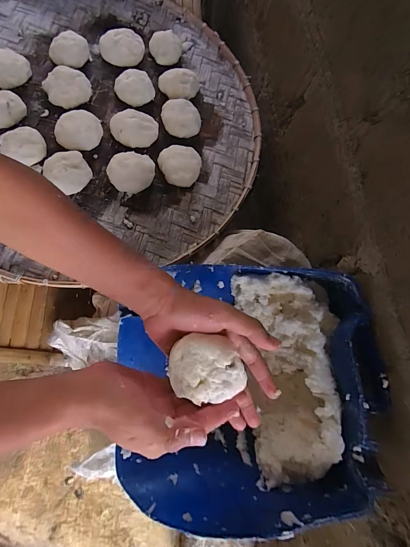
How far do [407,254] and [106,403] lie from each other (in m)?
0.373

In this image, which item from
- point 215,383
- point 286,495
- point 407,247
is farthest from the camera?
point 286,495

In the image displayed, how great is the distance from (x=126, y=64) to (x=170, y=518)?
762 mm

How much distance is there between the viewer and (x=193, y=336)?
333 millimetres

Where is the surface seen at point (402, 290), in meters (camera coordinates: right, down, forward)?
(0.229, 0.009, 0.421)

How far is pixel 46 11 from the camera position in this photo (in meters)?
0.515

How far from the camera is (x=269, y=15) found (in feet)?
2.138

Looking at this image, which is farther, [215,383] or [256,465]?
[256,465]

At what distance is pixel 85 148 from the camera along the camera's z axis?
497 mm

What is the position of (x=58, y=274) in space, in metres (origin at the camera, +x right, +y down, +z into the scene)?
(-0.245, -0.003, 0.468)

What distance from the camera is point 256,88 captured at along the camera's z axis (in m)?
0.727

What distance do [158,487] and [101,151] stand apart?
20.60 inches

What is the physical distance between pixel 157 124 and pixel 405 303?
479 millimetres

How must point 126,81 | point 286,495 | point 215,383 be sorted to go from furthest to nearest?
point 126,81
point 286,495
point 215,383

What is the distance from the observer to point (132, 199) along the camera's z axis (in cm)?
52.2

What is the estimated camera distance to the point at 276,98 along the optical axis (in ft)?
2.152

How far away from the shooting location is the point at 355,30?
41.4 cm

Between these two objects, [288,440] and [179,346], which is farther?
[288,440]

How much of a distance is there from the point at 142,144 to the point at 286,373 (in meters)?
0.462

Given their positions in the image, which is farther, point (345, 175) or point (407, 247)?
point (345, 175)

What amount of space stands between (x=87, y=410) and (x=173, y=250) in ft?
0.989

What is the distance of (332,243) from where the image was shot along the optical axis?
53.2 centimetres

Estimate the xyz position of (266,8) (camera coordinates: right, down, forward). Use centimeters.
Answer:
(15.0, -65.0, 65.5)
